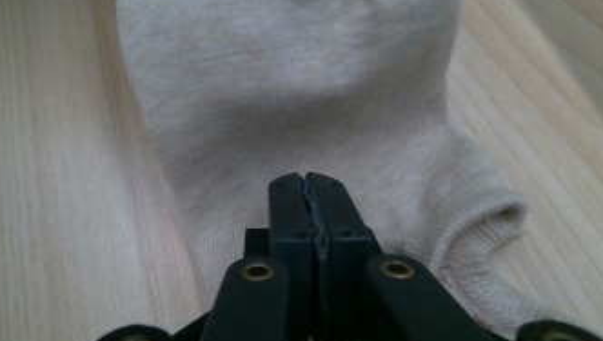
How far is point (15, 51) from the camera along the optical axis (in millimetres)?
134

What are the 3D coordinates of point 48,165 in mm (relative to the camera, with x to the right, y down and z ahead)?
(-80, -2, 118)

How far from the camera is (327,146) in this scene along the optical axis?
10.8cm

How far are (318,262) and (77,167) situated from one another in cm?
9.0

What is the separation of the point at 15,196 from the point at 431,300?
121 millimetres

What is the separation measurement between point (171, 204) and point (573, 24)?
150 millimetres

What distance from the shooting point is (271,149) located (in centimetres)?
10.6

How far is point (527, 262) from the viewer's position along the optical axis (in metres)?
0.114

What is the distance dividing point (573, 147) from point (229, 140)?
0.105m

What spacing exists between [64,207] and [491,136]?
0.133 metres

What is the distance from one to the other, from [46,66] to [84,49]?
0.56 inches

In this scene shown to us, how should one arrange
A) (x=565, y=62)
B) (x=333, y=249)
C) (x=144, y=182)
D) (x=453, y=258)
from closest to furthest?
(x=333, y=249) → (x=453, y=258) → (x=144, y=182) → (x=565, y=62)

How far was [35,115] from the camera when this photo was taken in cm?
12.5

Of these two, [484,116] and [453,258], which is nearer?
[453,258]

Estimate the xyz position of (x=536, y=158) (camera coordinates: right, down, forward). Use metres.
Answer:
(0.071, -0.004, 0.126)

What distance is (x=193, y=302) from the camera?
10.5cm

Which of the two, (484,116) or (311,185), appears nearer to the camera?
(311,185)

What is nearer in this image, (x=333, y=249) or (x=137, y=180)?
(x=333, y=249)

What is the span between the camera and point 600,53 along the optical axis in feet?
0.467

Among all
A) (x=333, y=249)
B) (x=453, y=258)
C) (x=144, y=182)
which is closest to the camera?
(x=333, y=249)

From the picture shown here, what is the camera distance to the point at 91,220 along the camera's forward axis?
0.112 m

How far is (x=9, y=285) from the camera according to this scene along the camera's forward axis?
104 mm

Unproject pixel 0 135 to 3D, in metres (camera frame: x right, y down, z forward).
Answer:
(-0.099, -0.012, 0.121)
